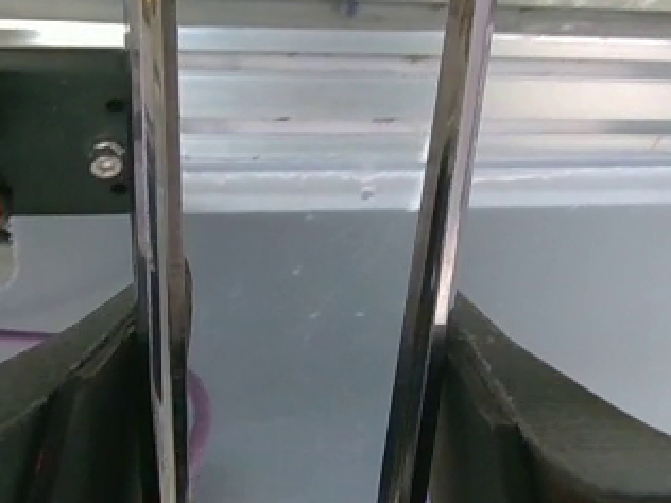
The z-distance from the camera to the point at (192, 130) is 29.5 centimeters.
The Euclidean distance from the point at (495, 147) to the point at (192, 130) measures 11.8 centimeters.
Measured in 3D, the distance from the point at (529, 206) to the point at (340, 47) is 12.6 centimeters.
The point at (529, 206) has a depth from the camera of 35.8 centimeters.
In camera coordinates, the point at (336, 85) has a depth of 28.9 centimeters.
